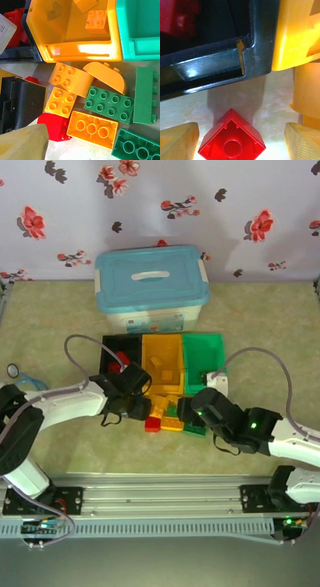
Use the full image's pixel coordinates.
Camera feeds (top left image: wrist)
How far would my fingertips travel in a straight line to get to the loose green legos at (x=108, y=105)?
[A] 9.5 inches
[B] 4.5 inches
B

